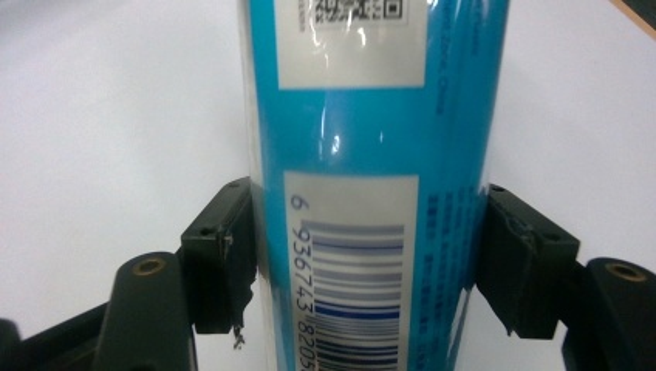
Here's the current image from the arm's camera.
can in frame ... yes
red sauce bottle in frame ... no
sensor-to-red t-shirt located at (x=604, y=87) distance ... not in view
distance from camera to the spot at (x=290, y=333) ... 78 millimeters
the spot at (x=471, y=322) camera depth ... 188 millimeters
